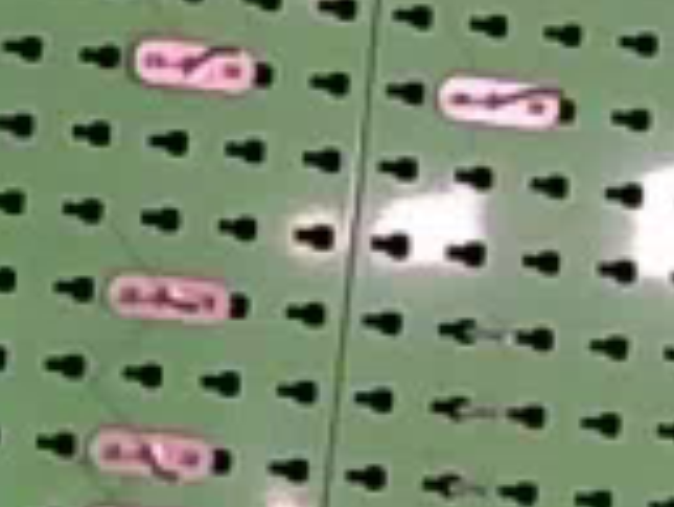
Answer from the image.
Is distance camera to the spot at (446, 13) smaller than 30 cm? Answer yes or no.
no
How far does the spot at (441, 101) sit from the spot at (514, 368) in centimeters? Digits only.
17.8
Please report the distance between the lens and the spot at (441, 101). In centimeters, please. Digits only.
75.9
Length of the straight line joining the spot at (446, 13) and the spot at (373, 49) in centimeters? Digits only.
5.4
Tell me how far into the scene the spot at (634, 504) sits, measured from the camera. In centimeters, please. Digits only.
79.3
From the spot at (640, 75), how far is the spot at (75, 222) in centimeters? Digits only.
37.9
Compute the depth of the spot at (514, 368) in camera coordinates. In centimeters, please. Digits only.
77.3
